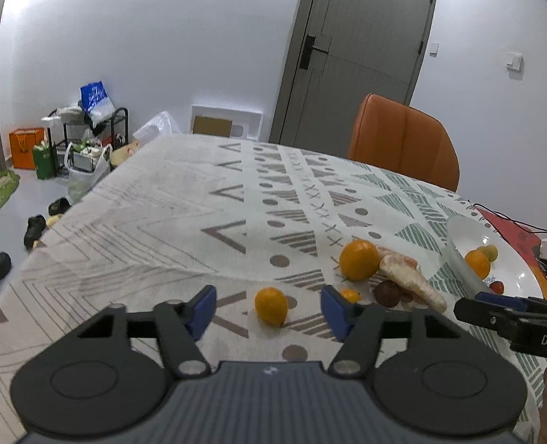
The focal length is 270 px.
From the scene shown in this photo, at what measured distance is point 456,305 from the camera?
0.17m

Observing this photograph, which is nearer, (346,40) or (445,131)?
(445,131)

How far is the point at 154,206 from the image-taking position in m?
0.27

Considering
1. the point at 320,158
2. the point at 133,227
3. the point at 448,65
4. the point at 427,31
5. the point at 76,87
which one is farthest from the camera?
the point at 76,87

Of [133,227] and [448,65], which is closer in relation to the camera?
[133,227]

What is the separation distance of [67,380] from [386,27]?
77.20 inches

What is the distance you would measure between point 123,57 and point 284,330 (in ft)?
6.24

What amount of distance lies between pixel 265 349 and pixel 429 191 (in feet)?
1.72

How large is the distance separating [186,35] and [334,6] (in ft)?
3.08

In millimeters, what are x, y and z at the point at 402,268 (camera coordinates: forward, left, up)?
(219, -118, -42)

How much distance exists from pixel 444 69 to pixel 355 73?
1.944ft

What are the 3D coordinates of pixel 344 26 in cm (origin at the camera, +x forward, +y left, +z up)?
(127.3, -44.5, 123.3)

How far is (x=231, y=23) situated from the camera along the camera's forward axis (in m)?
1.26

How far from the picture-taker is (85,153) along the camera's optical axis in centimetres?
125.4

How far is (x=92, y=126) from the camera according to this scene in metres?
1.37

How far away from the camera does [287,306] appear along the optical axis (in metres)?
0.19

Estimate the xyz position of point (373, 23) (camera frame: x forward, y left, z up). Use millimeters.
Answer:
(1249, -648, 1282)

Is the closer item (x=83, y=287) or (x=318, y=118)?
(x=83, y=287)

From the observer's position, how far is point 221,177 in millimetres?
351

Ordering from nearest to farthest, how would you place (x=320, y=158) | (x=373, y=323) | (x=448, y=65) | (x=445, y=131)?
(x=373, y=323)
(x=320, y=158)
(x=445, y=131)
(x=448, y=65)

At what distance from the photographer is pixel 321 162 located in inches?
19.06

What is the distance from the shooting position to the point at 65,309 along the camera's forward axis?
142 millimetres

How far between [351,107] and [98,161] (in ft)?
5.35
